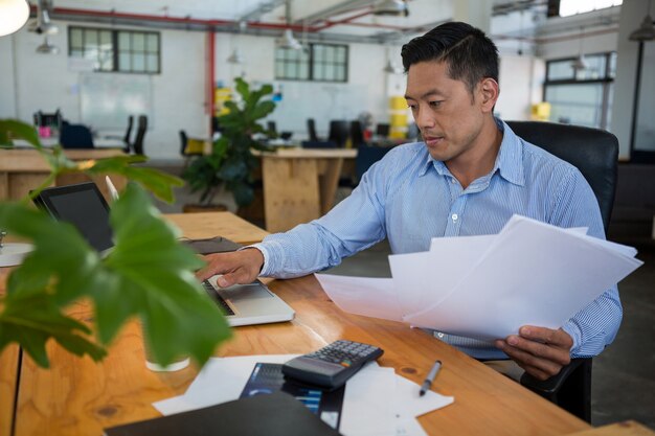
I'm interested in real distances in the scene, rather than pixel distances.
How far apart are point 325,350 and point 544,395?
46cm

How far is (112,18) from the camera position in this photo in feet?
41.3

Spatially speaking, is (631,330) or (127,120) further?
(127,120)

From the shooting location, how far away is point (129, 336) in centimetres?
109

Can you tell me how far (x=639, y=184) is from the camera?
5730 millimetres

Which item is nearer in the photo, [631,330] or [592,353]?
[592,353]

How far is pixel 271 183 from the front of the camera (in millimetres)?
5664

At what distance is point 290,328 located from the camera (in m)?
1.14

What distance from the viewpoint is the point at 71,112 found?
1281 cm

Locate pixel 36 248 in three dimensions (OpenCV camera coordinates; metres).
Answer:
(-0.18, 0.02, 0.38)

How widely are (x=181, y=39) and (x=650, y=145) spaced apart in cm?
953

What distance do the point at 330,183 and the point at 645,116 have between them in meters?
4.86

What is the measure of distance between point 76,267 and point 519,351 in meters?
0.91

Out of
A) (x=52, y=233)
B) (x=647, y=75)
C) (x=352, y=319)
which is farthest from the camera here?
(x=647, y=75)

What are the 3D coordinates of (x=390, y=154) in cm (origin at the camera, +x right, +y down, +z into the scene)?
(18, -18, 172)

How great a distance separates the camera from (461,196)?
1.51 metres

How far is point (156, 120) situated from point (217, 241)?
12588 mm

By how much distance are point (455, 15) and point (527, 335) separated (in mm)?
5765

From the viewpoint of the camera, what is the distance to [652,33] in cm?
709

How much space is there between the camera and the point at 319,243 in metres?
1.57

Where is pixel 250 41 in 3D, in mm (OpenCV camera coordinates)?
(-1741, -4003, 14023)

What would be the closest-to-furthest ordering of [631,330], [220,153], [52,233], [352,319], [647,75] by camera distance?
[52,233]
[352,319]
[631,330]
[220,153]
[647,75]
